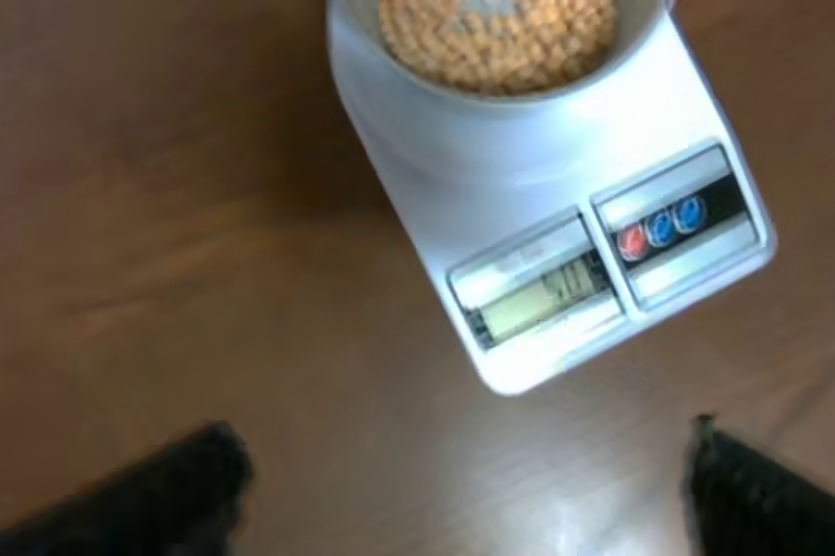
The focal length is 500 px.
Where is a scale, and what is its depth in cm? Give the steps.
Position in the image: (574, 193)
Edge pixels: (398, 211), (695, 63)
Span in the image = √((695 - 398)² + (211 - 63)²) = 332 px
Physical span ≈ 15.2 cm
Depth = focal length × physical span / span in the image = 500 × 15.2 / 332 = 22.9 cm
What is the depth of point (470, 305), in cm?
22.2
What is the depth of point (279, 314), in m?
0.239
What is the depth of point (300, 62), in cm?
24.3
